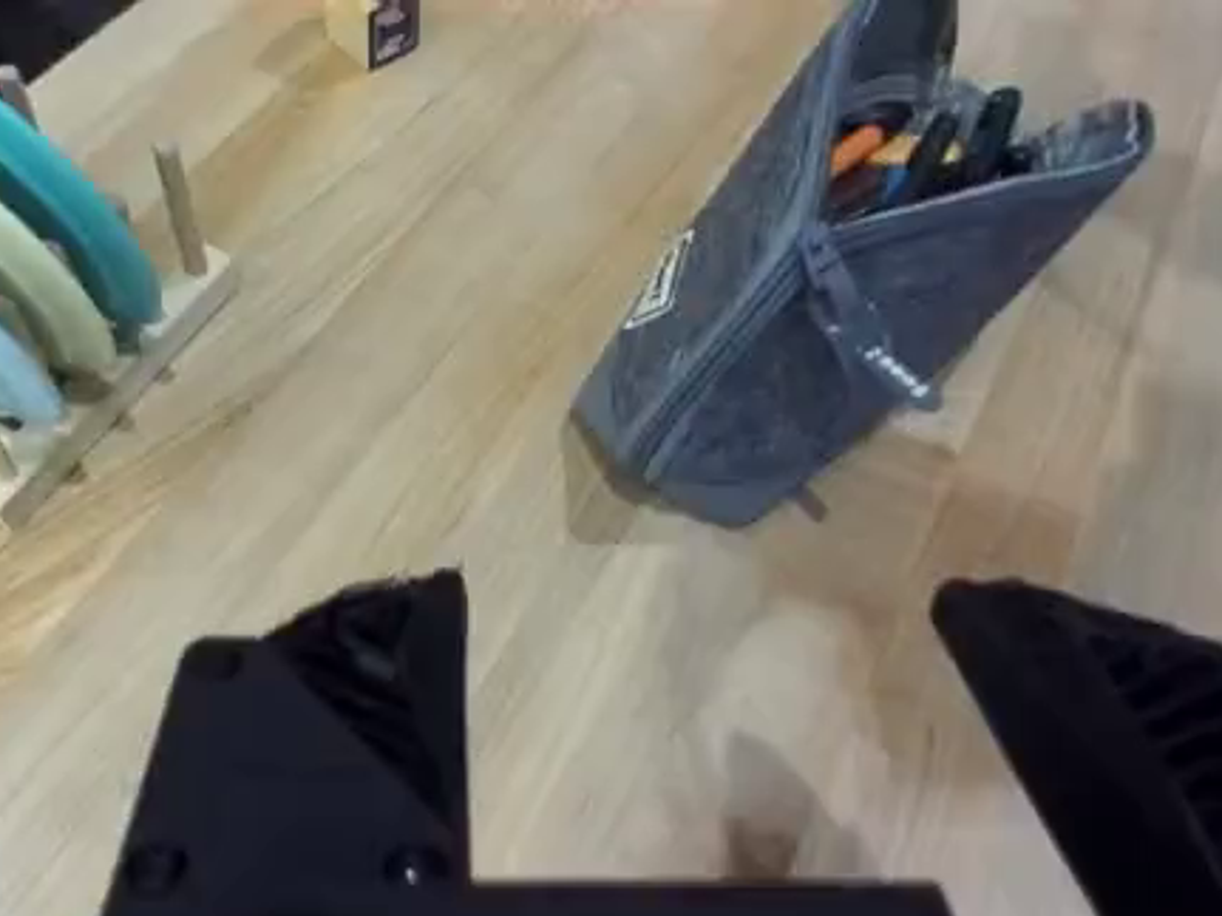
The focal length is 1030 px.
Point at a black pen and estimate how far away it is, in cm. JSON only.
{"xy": [934, 154], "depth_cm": 40.1}
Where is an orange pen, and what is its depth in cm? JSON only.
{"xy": [863, 148], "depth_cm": 40.9}
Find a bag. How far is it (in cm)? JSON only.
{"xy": [820, 341], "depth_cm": 32.0}
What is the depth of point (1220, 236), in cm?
45.0
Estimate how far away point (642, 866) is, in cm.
30.1
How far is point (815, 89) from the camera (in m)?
0.33
